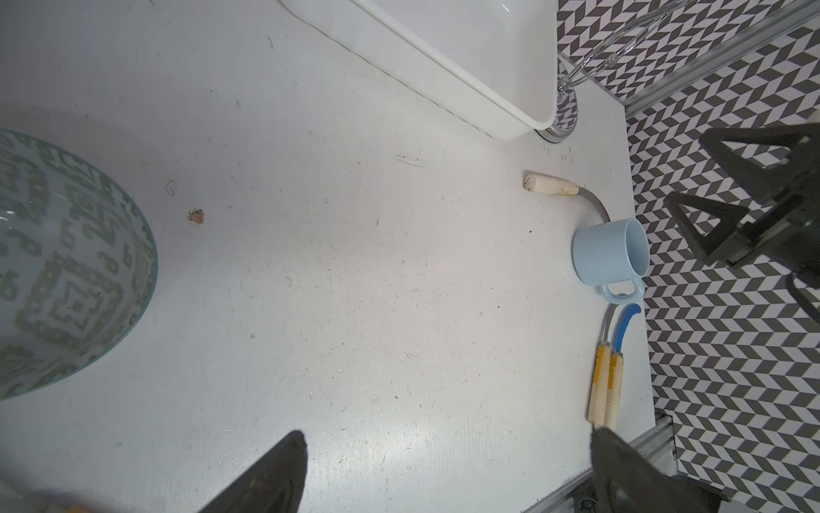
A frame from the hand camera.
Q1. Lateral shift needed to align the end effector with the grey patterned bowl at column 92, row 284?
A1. 20.8 cm left to line up with the grey patterned bowl at column 92, row 284.

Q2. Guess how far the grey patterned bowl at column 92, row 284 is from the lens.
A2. I'd say 17.5 cm.

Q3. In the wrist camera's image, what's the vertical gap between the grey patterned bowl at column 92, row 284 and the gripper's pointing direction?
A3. 0.4 cm up relative to the gripper axis.

